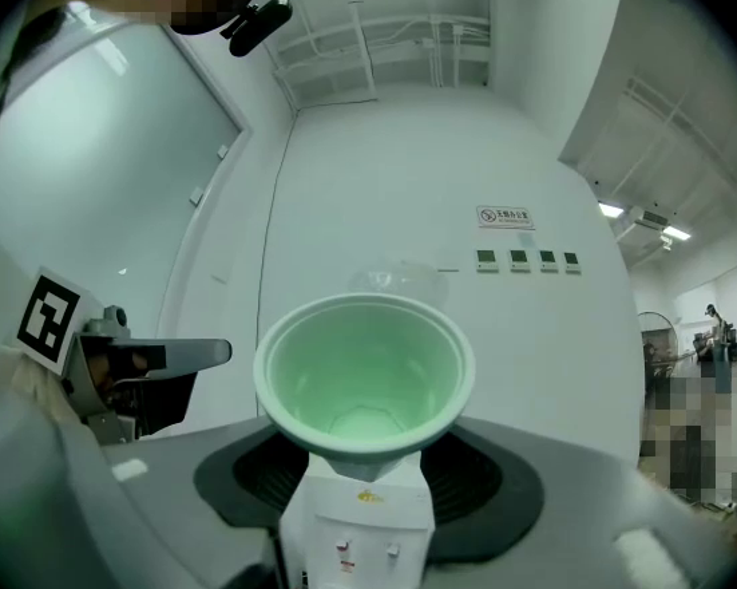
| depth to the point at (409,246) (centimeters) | 79.6 |
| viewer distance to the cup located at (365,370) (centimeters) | 10.6 |
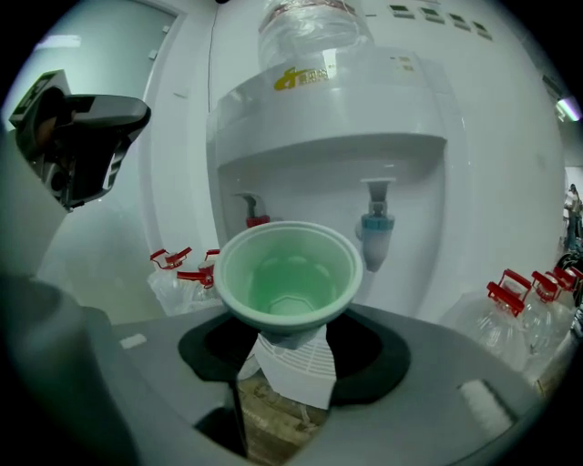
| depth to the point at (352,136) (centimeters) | 9.4 |
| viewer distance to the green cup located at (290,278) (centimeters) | 9.7 |
